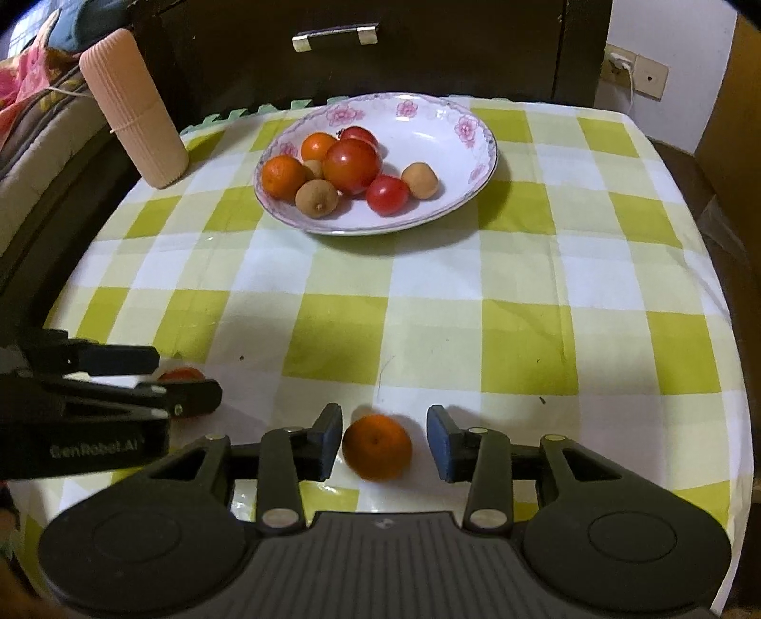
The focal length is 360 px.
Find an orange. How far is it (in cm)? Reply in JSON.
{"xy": [376, 444], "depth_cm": 13.4}
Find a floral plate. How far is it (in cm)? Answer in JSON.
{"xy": [437, 132], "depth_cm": 27.1}
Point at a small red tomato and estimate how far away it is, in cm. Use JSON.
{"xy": [386, 194], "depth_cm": 22.4}
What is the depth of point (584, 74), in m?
0.250
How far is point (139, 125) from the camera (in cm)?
23.7
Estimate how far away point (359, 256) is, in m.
0.234
